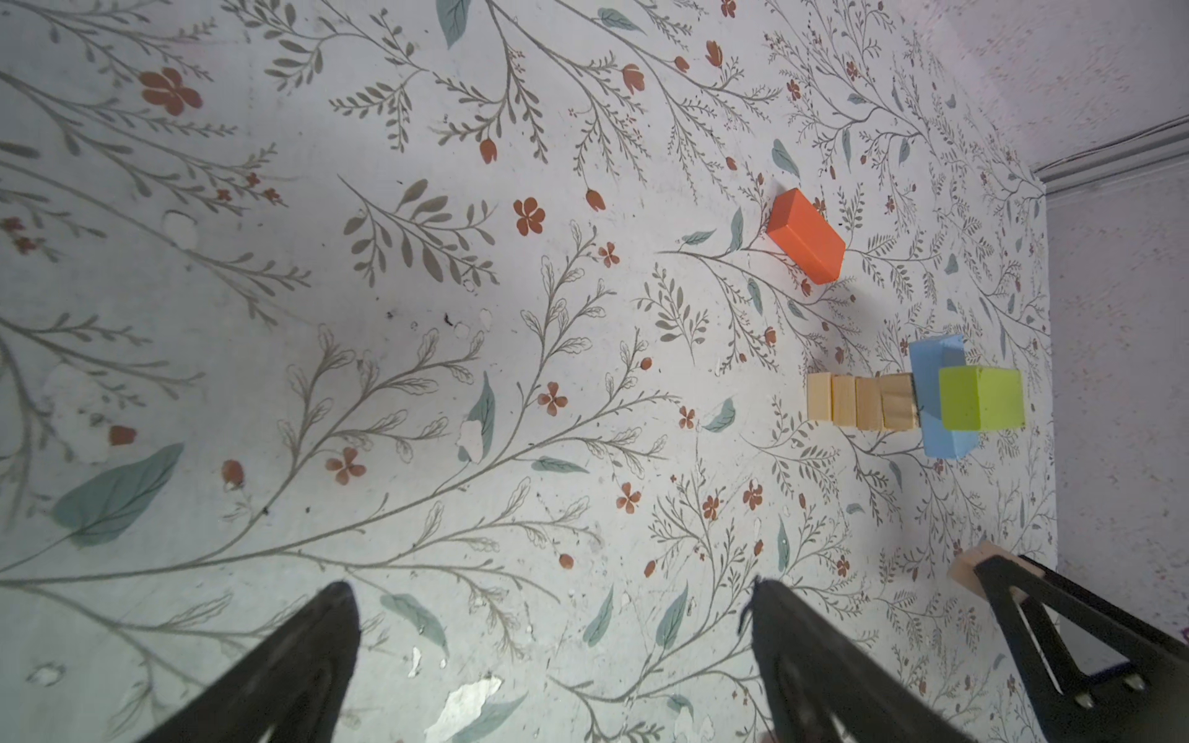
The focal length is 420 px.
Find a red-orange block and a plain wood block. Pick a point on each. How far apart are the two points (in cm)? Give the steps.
Red-orange block: pixel (802, 233), depth ~ 27.0 cm
Plain wood block: pixel (844, 382), depth ~ 26.4 cm
Gap across the image ~ 9.3 cm
Depth gap = 27.0 - 26.4 = 0.6 cm
Total distance = sqrt(gap across the image**2 + depth gap**2) = sqrt(9.3**2 + 0.6**2) = 9.3 cm
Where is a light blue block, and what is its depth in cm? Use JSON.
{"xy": [939, 351], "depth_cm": 22.2}
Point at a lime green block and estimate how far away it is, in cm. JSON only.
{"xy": [980, 391], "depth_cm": 20.1}
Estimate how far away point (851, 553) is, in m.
0.296
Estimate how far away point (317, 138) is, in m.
0.155
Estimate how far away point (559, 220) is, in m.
0.201
